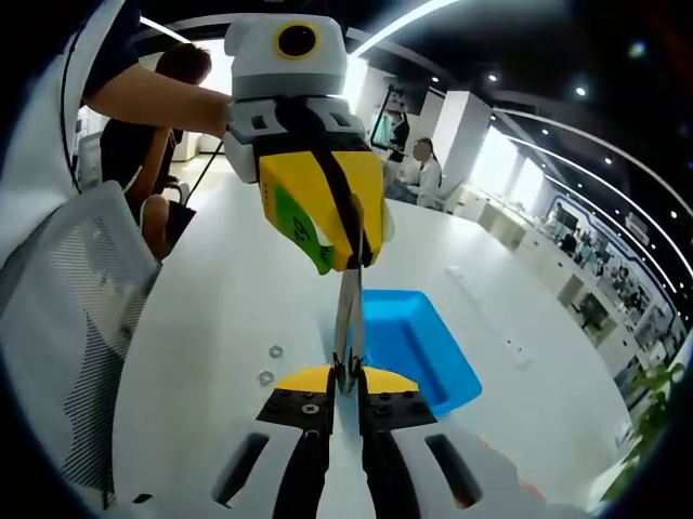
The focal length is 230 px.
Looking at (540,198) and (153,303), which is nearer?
(153,303)

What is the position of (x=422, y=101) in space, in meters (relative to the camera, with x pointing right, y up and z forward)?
(0.596, 1.324, 1.437)

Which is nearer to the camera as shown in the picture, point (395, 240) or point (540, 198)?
point (395, 240)

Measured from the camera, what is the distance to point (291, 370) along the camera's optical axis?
0.22 meters

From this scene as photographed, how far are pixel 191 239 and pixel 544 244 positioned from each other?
109.96 inches

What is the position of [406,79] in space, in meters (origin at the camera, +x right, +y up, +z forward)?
(0.491, 1.579, 1.433)

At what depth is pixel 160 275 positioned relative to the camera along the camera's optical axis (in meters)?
0.26

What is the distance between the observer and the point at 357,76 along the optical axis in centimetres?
305.1

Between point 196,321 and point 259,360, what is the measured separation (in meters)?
0.09

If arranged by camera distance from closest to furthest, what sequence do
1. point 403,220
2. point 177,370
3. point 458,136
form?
point 177,370 → point 403,220 → point 458,136

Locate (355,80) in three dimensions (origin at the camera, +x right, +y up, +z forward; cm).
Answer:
(12.2, 326.3, 309.4)

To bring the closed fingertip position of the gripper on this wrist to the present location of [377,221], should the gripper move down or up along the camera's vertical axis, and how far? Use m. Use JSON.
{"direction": "up", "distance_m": 0.078}

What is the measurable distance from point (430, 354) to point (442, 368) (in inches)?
1.11

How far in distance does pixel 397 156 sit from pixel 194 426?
2676mm

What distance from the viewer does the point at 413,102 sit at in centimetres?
148.7

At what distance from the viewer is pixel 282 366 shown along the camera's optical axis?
0.734 ft

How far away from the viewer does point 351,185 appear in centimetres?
8.4

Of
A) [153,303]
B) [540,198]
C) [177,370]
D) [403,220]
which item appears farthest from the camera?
[540,198]

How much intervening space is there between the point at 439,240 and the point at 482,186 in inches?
167.65

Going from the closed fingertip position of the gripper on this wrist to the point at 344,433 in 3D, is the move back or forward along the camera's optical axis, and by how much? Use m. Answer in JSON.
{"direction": "forward", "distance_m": 0.054}

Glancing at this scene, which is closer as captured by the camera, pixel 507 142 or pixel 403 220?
pixel 403 220

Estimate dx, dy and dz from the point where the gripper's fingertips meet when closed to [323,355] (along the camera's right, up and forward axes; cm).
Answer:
(-3.4, -4.3, 12.6)

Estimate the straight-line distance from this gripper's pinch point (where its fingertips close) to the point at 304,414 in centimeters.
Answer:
6.2

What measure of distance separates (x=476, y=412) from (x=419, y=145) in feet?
7.85

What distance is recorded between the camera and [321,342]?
0.872 ft

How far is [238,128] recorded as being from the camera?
0.297 feet

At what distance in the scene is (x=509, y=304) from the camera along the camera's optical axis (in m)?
0.48
